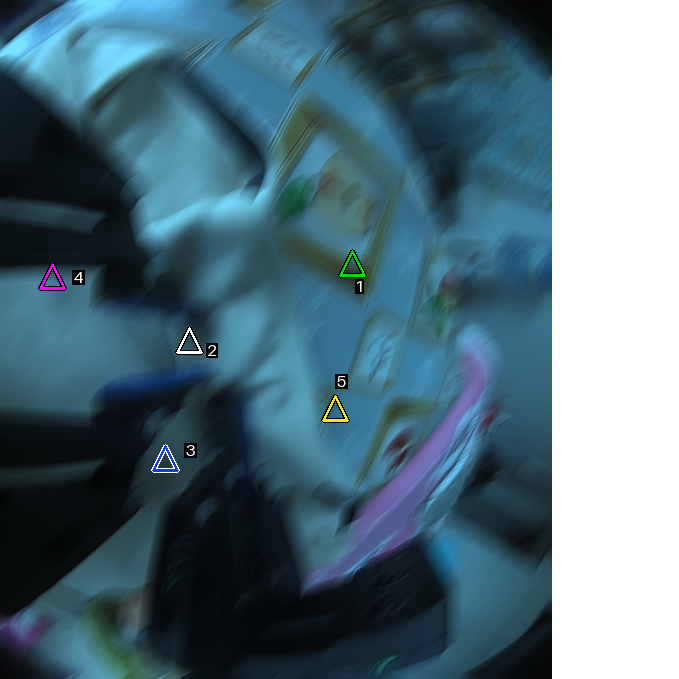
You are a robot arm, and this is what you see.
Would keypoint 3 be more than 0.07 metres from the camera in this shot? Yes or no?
Yes.
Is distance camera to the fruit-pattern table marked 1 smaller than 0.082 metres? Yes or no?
No.
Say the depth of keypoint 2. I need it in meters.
Approx. 0.120 metres.
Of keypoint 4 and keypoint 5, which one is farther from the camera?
Keypoint 5.
